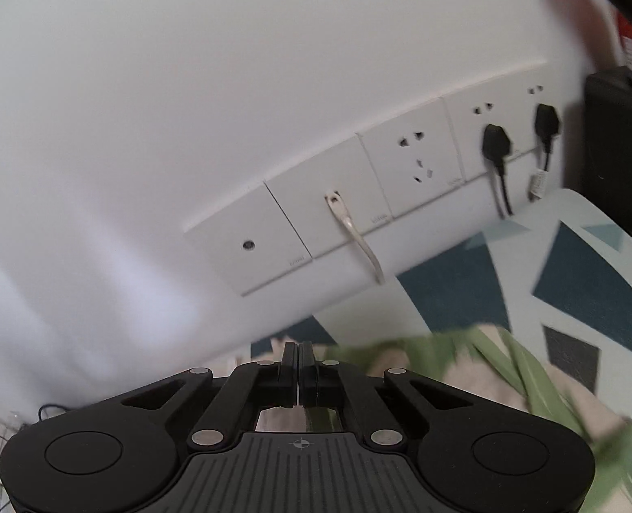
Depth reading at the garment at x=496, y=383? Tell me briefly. About 0.178 m from the camera.
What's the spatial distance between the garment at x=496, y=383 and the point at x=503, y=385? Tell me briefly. Straight line: 0.006 m.
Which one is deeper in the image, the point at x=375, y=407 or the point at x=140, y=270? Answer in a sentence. It's the point at x=140, y=270.
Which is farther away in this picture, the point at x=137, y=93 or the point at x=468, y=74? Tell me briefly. The point at x=468, y=74, by depth.
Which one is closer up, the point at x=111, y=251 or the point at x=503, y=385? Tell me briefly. Going with the point at x=503, y=385.
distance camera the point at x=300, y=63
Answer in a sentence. I'd estimate 0.183 m.
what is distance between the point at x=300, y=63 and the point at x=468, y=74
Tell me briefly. Estimated: 0.144 m.
